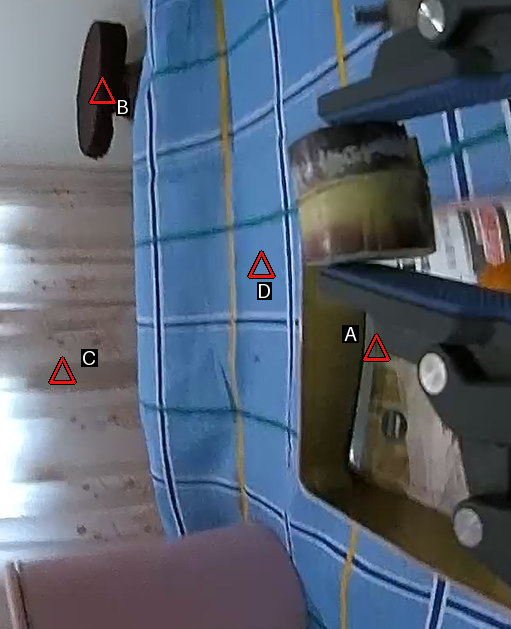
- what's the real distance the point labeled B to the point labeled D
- Approx. 181.9cm
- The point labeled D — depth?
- Approx. 39.9cm
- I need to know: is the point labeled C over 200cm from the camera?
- Nope
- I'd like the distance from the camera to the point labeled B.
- Approx. 188.4cm
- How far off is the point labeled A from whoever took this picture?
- Approx. 28.7cm
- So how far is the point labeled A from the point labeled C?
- Approx. 128.7cm
